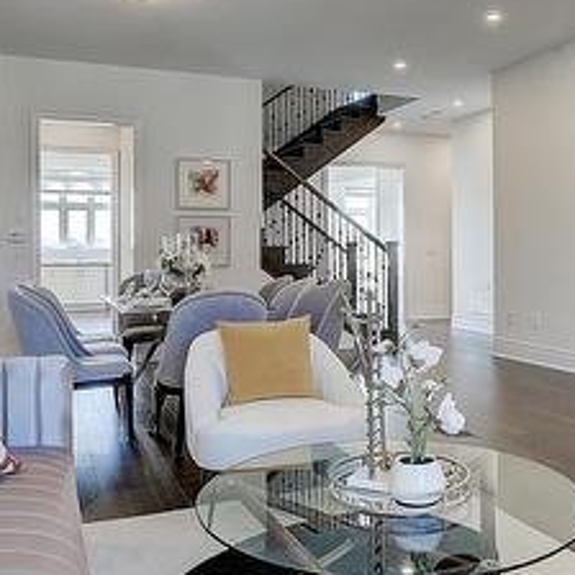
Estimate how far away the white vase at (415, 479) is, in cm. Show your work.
Endpoints: (389, 482), (447, 482)
Actual size ~ 15.5 cm
Size in pixels = 447 - 389 = 58 px
Focal length ~ 690 px
Distance = focal length * actual size / size in pixels = 690 * 15.5 / 58 = 184.4 cm
